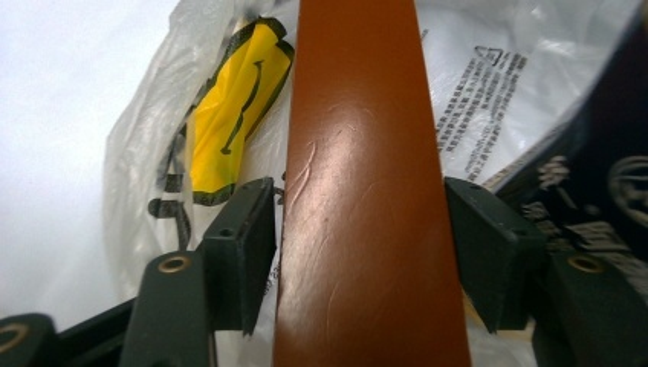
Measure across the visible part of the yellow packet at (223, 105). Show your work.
Physical span ~ 2.9 cm
Endpoints: (203, 95), (259, 122)
Span in the image = sqrt((259 - 203)**2 + (122 - 95)**2) = 62 px
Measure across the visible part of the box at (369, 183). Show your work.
Physical span ~ 4.1 cm
Endpoints: (285, 183), (442, 183)
Span in the image = 442 - 285 = 157 px
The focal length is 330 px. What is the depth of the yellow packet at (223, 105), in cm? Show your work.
Depth = focal length * physical span / span in the image = 330 * 2.9 / 62 = 15.4 cm
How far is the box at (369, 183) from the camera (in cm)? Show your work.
Depth = focal length * physical span / span in the image = 330 * 4.1 / 157 = 8.6 cm
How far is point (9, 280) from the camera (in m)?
0.14
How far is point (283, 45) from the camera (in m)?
0.18
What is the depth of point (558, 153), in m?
0.07
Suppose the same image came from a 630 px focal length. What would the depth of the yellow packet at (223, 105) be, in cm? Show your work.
Depth = focal length * physical span / span in the image = 630 * 2.9 / 62 = 29.5 cm
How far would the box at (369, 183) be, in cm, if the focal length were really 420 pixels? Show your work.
Depth = focal length * physical span / span in the image = 420 * 4.1 / 157 = 11.0 cm
